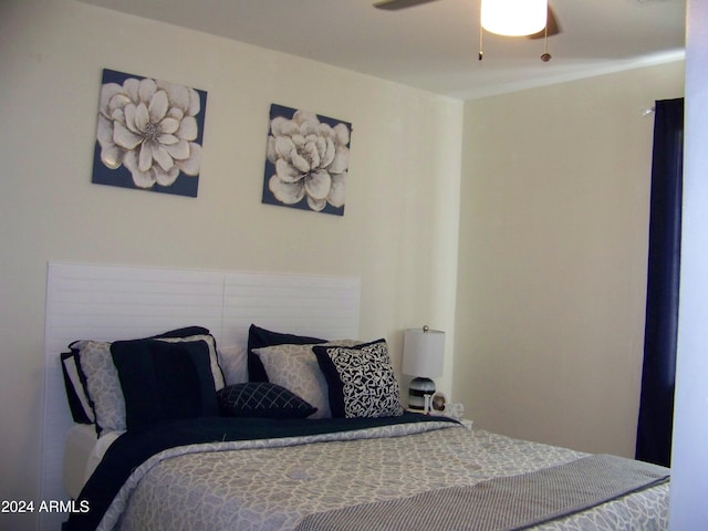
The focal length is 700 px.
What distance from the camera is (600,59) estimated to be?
382cm

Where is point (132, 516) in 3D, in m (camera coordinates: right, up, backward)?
(-0.77, -0.87, -2.41)

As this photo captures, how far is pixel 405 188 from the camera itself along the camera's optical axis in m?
4.59

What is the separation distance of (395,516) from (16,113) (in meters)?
2.47

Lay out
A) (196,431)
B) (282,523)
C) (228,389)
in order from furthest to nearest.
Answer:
(228,389)
(196,431)
(282,523)

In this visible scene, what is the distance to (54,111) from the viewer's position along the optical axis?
10.7 ft

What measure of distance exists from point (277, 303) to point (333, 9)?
5.35 ft

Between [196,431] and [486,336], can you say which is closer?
[196,431]

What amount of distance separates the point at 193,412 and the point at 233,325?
0.85 m

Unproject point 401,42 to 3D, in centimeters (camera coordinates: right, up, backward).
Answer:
(25, 118, -369)

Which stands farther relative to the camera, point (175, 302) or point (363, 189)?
point (363, 189)

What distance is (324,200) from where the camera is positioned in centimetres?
419

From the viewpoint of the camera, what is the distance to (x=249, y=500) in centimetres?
206

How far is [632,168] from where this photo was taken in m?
3.89

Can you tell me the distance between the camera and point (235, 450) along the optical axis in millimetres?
2592

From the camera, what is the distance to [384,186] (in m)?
4.48

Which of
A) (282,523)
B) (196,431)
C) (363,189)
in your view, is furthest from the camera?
(363,189)

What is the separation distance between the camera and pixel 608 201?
399 cm

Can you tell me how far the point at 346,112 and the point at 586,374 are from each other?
2.12 m

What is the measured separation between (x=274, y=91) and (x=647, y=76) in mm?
2085

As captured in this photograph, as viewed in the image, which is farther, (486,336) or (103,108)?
(486,336)

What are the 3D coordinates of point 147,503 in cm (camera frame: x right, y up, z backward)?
(-69, -80, -234)

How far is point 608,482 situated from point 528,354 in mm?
1988
